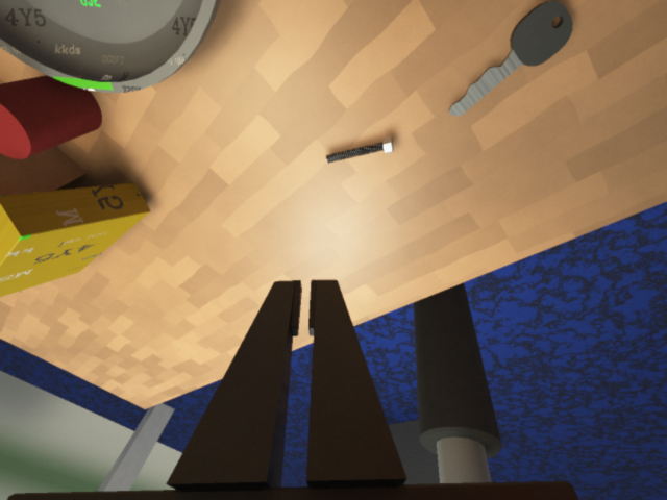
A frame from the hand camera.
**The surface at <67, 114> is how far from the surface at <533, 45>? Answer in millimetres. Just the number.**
231

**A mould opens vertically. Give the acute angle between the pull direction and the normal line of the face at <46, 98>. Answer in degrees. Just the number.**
90

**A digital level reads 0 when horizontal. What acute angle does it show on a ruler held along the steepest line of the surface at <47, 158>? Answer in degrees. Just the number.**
90

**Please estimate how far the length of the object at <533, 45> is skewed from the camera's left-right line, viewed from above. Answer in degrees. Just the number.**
48

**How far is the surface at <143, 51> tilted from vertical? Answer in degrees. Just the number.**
62

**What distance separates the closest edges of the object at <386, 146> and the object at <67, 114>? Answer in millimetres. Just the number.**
140

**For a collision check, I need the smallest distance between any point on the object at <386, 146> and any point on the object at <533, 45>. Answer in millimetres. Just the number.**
29

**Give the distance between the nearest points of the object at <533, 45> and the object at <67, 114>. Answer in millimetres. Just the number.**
201

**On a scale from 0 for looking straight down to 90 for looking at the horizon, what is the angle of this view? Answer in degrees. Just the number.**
40

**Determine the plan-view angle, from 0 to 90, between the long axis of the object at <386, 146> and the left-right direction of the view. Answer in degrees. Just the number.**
17

